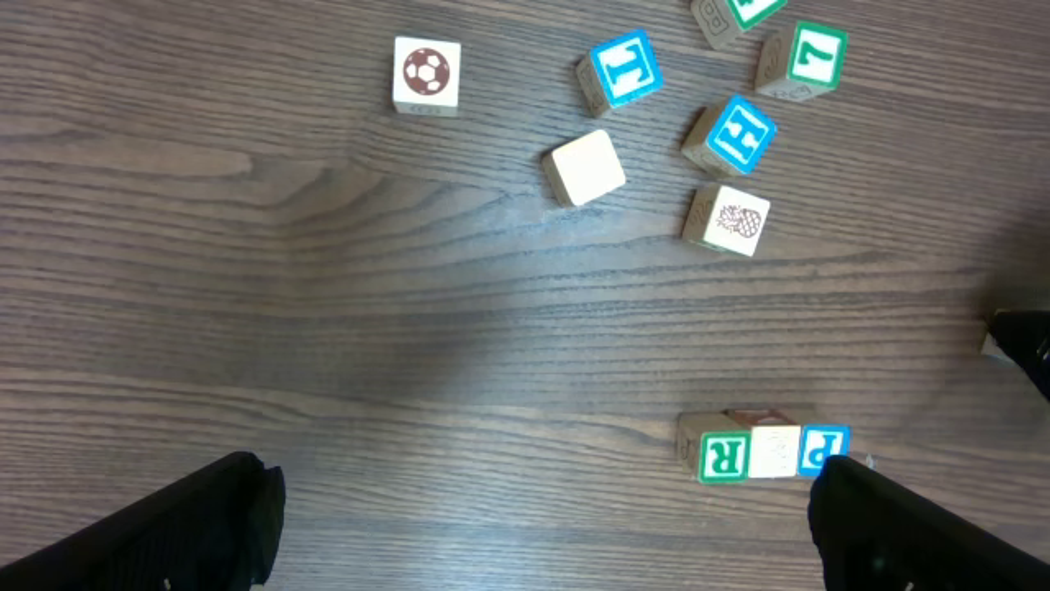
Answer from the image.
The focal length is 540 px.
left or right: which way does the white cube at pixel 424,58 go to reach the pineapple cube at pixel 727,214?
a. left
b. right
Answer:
b. right
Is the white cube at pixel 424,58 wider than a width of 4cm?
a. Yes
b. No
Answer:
b. No
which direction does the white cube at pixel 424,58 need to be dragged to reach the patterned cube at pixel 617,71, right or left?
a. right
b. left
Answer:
a. right
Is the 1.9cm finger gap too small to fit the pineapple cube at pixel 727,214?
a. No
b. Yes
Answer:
b. Yes
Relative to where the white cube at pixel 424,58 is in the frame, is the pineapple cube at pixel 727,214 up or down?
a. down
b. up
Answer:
a. down
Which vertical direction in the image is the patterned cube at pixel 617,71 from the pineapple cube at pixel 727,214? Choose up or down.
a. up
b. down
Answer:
a. up
